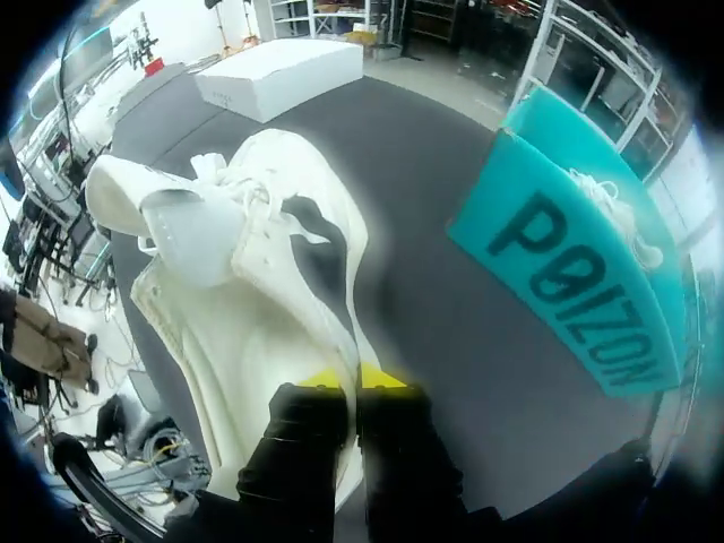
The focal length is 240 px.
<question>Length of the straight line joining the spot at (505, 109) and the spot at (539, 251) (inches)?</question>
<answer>They're about 111.6 inches apart.</answer>
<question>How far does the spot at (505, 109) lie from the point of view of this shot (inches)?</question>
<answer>Roughly 69.7 inches.</answer>
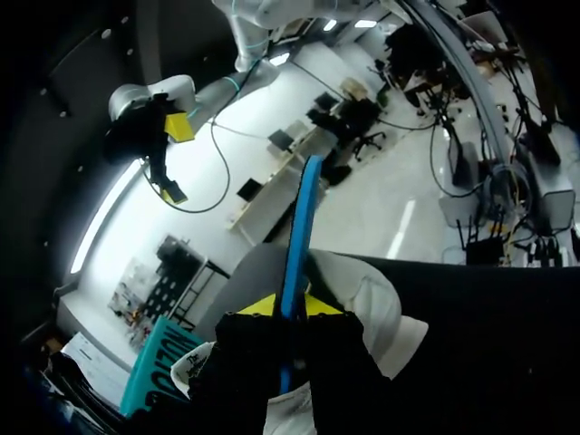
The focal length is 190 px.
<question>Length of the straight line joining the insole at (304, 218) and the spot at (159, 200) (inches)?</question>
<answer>They're about 122.1 inches apart.</answer>
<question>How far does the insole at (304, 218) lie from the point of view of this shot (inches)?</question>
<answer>Roughly 3.4 inches.</answer>
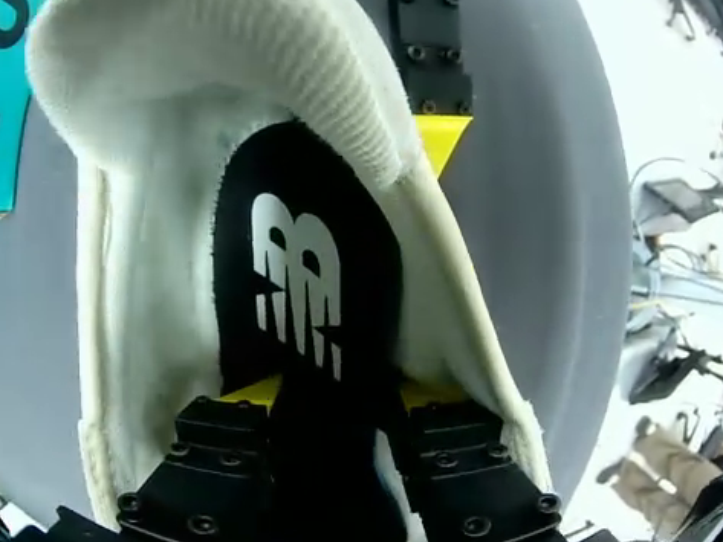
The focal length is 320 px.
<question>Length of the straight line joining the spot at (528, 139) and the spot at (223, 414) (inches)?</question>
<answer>They're about 6.7 inches apart.</answer>
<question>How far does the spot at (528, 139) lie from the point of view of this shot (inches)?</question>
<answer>Roughly 5.3 inches.</answer>
